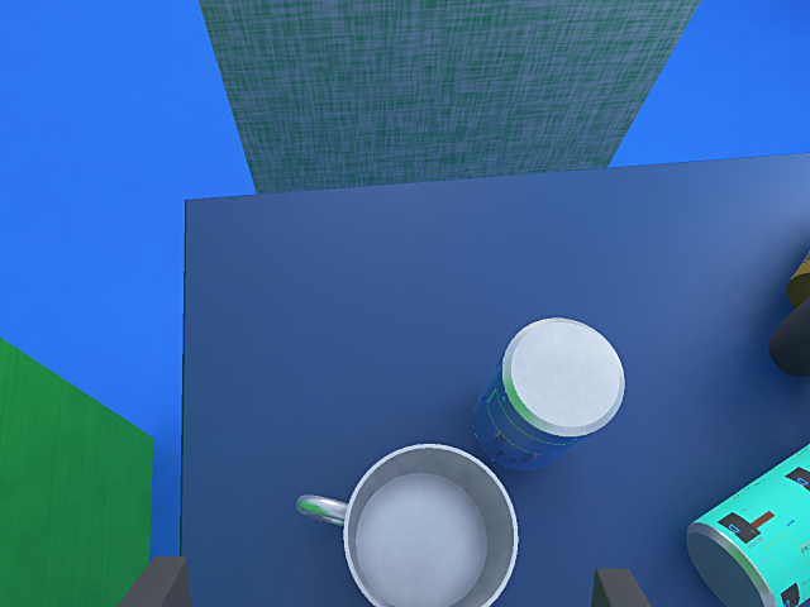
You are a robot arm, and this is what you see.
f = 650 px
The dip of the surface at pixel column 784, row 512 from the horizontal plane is 29 deg.
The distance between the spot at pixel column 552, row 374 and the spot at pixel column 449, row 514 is 14.0 centimetres.
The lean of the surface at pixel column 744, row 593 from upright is 0 deg.
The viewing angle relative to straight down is 23 deg.
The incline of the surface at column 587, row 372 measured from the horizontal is 0 deg.
